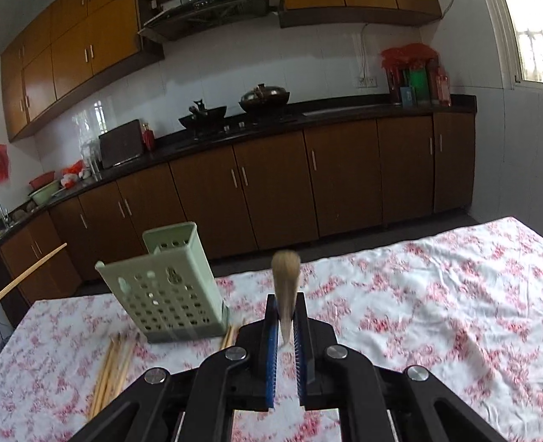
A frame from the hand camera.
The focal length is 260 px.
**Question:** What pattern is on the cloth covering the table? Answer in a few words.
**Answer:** Small pink flowers on white

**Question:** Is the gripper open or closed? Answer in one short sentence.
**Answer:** The gripper is nearly closed, with its fingers close together around a wooden utensil.

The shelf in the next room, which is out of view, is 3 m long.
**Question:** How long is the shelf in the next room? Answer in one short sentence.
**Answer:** The shelf in the next room is 3 m long.

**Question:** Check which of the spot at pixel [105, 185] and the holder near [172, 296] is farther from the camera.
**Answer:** The spot at pixel [105, 185].

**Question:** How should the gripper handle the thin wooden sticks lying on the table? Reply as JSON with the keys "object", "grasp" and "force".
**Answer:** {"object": "thin wooden stick", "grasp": "pinch one stick across its narrow width near the middle", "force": "gentle"}

